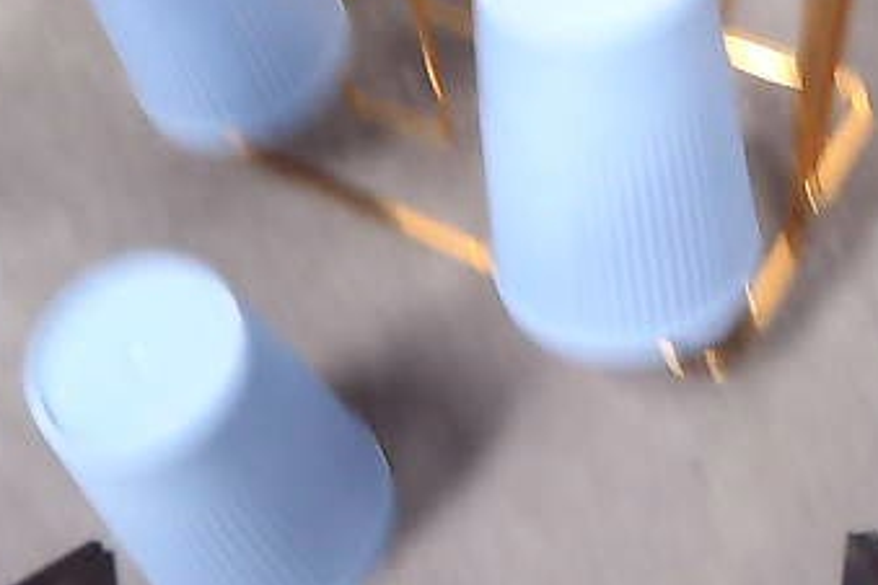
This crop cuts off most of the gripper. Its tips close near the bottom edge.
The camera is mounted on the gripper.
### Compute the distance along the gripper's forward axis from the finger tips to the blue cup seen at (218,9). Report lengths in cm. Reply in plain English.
Projected onto the approach axis, the distance from the fingertips to the blue cup seen at (218,9) comes to 26.2 cm.

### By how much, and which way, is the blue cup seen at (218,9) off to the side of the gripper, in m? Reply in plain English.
To line the gripper up with the blue cup seen at (218,9), it needs to move 0.080 m left.

